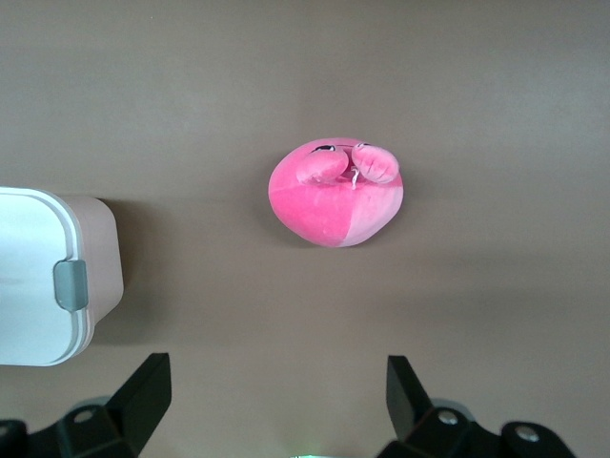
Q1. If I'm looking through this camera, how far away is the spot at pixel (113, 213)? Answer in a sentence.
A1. The spot at pixel (113, 213) lies at roughly 61.0 centimeters from the camera.

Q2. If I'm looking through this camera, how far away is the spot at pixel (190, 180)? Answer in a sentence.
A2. The spot at pixel (190, 180) lies at roughly 59.7 centimeters from the camera.

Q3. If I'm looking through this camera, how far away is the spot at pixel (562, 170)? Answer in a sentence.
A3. The spot at pixel (562, 170) lies at roughly 57.1 centimeters from the camera.

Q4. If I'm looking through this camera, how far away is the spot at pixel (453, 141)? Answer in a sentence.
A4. The spot at pixel (453, 141) lies at roughly 57.0 centimeters from the camera.

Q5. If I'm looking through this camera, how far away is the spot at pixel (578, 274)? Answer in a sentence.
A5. The spot at pixel (578, 274) lies at roughly 59.9 centimeters from the camera.

